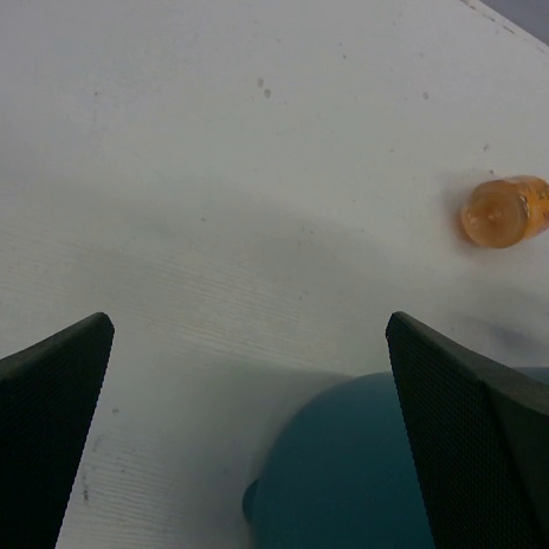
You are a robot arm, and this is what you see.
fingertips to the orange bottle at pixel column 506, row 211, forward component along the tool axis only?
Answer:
Roughly 9.0 in
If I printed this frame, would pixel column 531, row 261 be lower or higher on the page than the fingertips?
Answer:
Higher
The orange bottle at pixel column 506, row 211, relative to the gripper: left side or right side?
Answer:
Right
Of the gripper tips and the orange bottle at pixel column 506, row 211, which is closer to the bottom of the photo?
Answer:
The gripper tips
